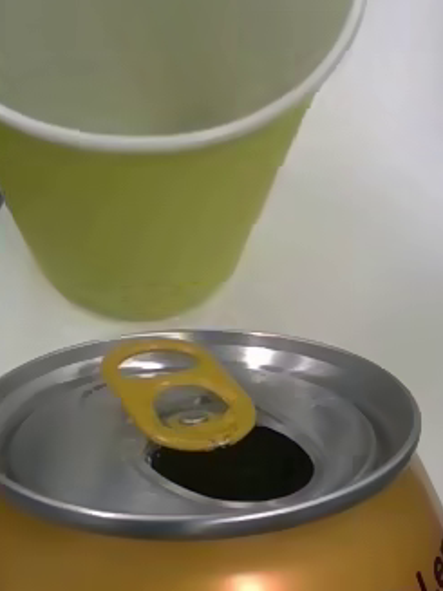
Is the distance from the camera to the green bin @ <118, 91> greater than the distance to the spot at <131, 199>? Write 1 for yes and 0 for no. 1
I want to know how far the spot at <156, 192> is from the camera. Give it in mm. 319
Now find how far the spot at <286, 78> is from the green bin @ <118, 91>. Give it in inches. 5.4
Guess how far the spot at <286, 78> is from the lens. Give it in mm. 422
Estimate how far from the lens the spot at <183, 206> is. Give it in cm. 33.9
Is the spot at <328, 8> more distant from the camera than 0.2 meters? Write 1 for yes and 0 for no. 1
